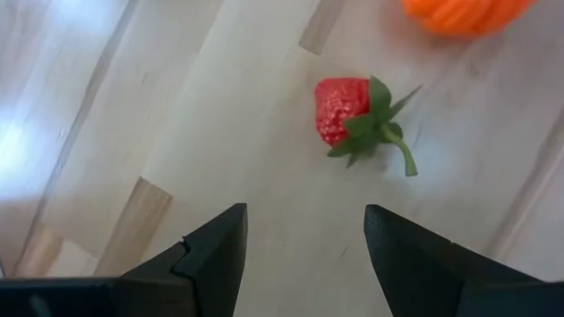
1. What's the camera's distance to point <171, 48>?
[A] 69.3 centimetres
[B] 32.9 centimetres
[C] 15.6 centimetres
[D] 146.2 centimetres
[C]
2. Point <519, 160> — depth?
[A] 13.0 centimetres
[B] 6.2 centimetres
[C] 27.4 centimetres
[A]
3. Estimate the camera's range to point <344, 173>.
[A] 22.8 centimetres
[B] 14.1 centimetres
[B]
4. Say the depth of point <315, 261>.
[A] 8.3 centimetres
[B] 14.3 centimetres
[B]
5. Work out how far point <167, 158> is from the camera's viewpoint.
[A] 8.6 centimetres
[B] 15.6 centimetres
[C] 4.7 centimetres
[D] 28.2 centimetres
[B]
6. How far is point <388, 64> from where the picture was taken?
[A] 8.7 centimetres
[B] 5.4 centimetres
[C] 13.9 centimetres
[D] 22.3 centimetres
[C]
